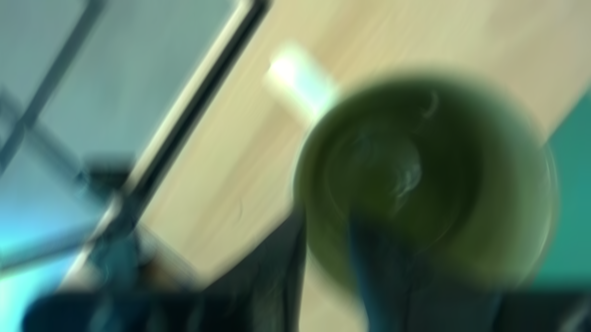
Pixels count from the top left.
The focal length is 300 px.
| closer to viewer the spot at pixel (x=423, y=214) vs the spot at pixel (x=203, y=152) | the spot at pixel (x=423, y=214) |
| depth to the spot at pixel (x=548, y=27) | 0.176 metres |
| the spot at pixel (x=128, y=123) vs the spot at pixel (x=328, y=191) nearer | the spot at pixel (x=328, y=191) |
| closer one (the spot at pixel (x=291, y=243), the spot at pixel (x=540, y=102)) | the spot at pixel (x=291, y=243) |
